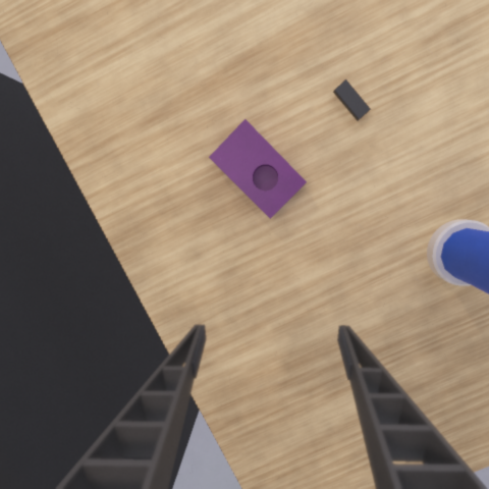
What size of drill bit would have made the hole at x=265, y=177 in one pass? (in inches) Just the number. 1.3
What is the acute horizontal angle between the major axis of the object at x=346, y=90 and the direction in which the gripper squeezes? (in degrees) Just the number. 48
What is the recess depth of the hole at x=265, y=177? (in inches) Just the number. 0.7
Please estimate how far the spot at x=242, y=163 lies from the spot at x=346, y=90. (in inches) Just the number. 6.6
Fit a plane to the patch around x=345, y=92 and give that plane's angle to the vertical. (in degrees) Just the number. 89
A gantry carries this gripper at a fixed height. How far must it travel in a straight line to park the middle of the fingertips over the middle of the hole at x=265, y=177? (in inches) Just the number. 3.3
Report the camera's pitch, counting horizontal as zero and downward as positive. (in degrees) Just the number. 81
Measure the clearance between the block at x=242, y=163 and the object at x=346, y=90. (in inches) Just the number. 4.2
